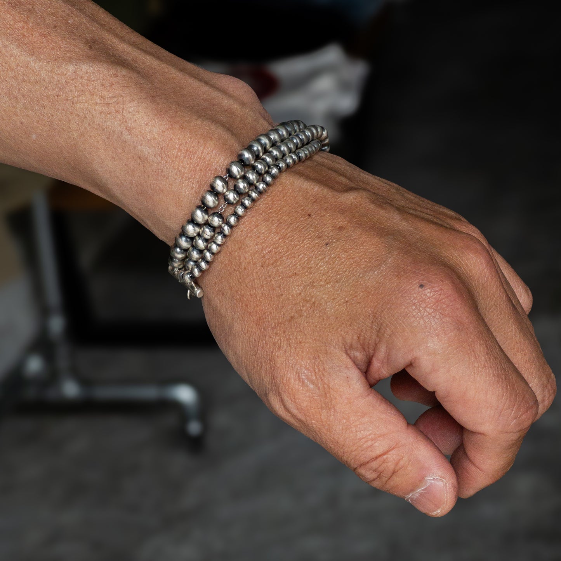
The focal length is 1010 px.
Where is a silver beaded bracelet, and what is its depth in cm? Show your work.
Position in the image: (247, 188)
Endpoints: (171, 273), (302, 122)
Size in the image = √((302 - 171)² + (273 - 122)²) = 200 px
Real size ≈ 6.1 cm
Distance = focal length × real size / size in the image = 1010 × 6.1 / 200 = 30.8 cm
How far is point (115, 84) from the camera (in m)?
0.311
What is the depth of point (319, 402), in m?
0.300
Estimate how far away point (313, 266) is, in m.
0.298
